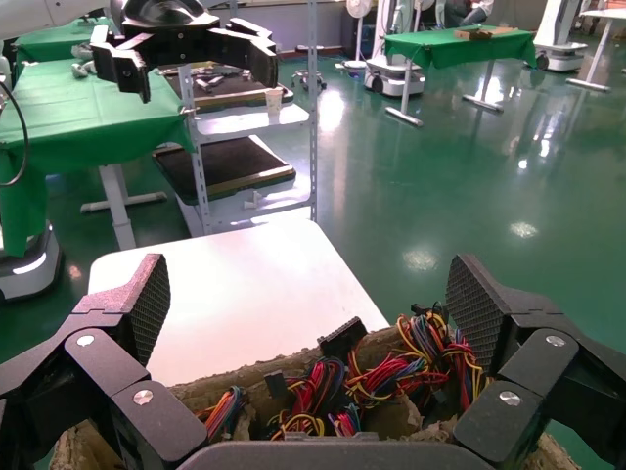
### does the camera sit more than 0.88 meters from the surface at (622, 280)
Yes.

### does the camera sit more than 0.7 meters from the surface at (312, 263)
Yes.

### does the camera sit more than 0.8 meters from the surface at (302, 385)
No.

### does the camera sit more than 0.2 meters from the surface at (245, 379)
Yes.

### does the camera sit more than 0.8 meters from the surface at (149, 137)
Yes.

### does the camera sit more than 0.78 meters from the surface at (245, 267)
Yes.

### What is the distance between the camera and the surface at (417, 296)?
1.886 meters.

